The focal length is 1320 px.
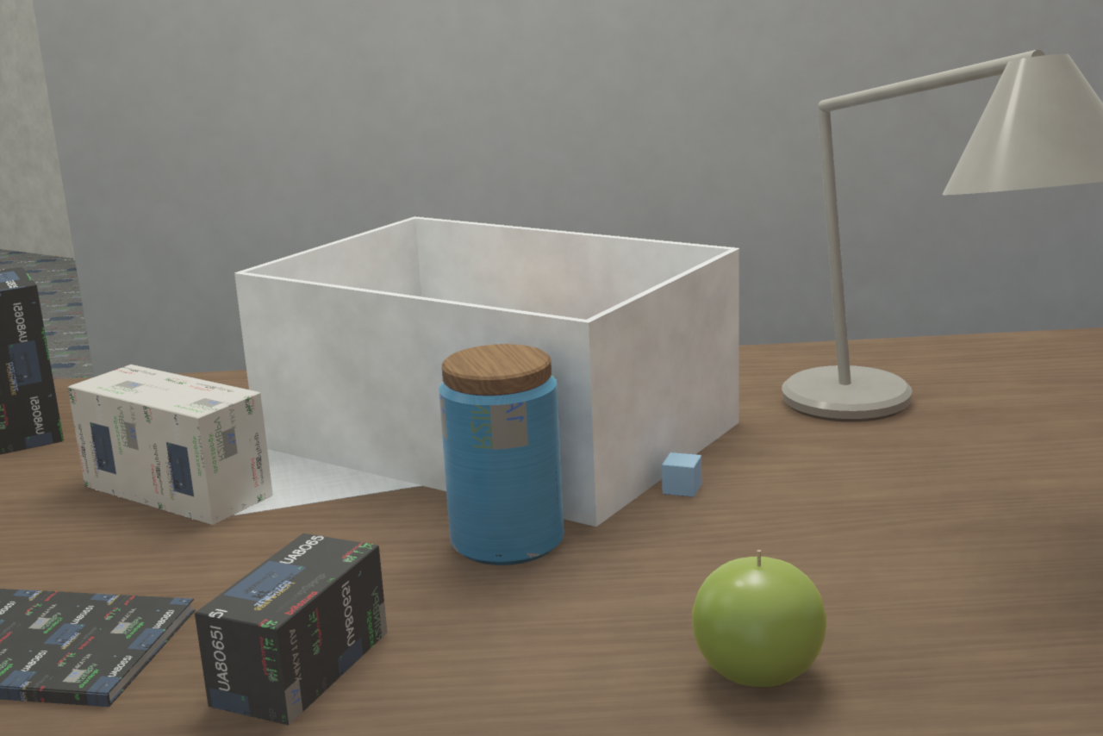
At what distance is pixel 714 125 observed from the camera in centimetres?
165.2

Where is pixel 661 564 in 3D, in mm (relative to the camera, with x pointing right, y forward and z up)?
(82, 984, -147)

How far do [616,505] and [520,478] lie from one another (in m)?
0.133

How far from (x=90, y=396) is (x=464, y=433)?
1.231 ft

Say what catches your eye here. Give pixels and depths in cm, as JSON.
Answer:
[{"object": "jar", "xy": [501, 453], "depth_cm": 96.1}]

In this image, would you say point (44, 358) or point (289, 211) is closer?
point (44, 358)

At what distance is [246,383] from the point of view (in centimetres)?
143.6

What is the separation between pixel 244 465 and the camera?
1.106 metres

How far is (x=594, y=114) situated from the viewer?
64.75 inches

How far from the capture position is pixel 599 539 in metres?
1.030

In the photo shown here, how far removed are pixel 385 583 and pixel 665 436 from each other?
0.288 metres

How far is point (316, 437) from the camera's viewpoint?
3.949ft

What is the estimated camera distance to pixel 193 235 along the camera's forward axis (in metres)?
1.683

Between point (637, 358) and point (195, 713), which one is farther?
point (637, 358)

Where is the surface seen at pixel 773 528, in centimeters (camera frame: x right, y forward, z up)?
(17.4, 103.4, -12.6)

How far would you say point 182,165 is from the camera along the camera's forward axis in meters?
1.655

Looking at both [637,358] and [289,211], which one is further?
[289,211]

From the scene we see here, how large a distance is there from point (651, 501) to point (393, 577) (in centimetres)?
23.4
